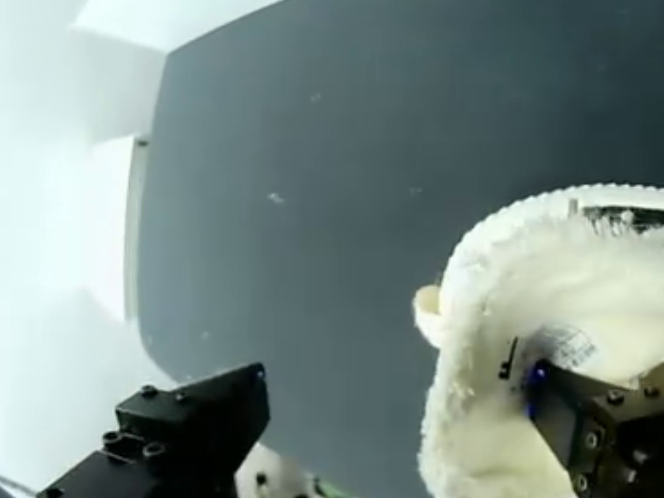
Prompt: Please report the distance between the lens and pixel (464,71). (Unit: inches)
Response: 7.2

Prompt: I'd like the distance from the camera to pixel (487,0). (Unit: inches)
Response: 6.7

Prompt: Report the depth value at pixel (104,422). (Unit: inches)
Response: 45.2

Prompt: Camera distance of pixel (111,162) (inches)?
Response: 36.1

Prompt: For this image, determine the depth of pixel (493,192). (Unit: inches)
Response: 6.9

